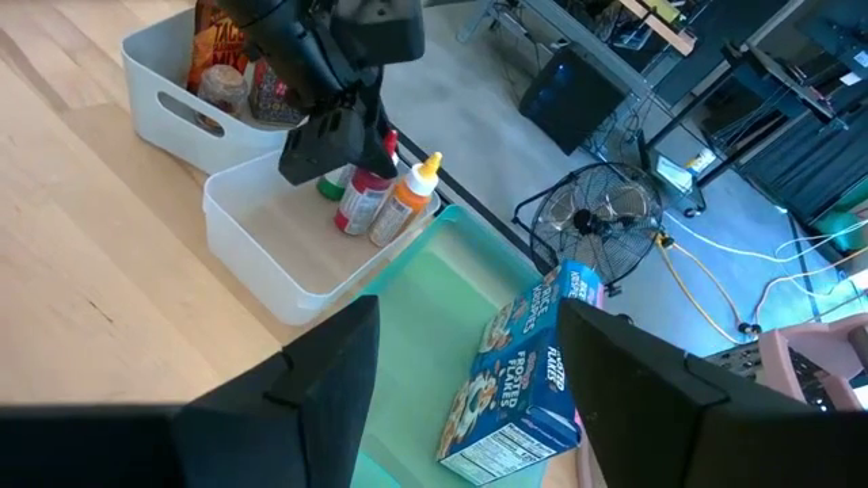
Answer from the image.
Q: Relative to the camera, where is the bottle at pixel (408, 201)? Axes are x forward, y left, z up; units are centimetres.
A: (40.4, 2.1, 3.6)
